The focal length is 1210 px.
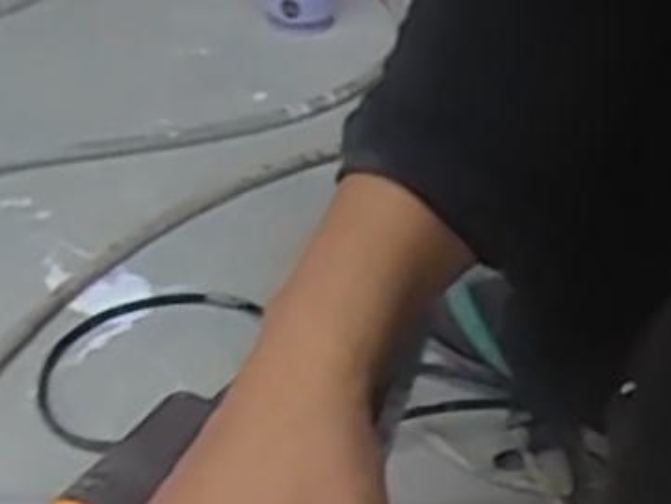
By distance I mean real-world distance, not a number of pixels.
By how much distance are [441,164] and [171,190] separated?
1.753ft

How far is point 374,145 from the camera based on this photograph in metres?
0.440

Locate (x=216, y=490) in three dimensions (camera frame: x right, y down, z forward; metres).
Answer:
(-0.040, 0.080, 0.409)

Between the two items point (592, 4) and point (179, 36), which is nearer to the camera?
point (592, 4)

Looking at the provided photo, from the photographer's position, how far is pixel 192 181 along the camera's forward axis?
3.194 ft

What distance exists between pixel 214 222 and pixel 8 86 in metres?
0.316

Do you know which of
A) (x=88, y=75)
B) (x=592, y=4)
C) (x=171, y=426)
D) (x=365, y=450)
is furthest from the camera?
(x=88, y=75)

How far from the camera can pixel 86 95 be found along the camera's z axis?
1241 millimetres

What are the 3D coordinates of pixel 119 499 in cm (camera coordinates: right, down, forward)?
(-11.6, 13.4, 66.6)

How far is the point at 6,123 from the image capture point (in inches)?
44.29

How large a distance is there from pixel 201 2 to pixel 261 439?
1.050 metres

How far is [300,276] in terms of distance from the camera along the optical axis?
0.437 metres

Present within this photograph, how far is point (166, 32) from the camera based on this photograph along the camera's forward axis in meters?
1.351

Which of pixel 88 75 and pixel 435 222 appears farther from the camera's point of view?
pixel 88 75

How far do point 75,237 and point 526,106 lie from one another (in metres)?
0.510

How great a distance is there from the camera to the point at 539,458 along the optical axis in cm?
74.3

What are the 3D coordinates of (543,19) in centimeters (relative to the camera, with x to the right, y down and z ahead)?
(8.0, -8.9, 46.3)

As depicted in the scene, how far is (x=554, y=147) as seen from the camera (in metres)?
0.472

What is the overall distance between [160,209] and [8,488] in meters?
0.258

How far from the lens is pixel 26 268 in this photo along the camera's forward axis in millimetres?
891

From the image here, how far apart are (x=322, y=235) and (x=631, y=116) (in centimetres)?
13.3

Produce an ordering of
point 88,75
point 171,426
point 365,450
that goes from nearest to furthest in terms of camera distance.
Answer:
point 365,450 → point 171,426 → point 88,75
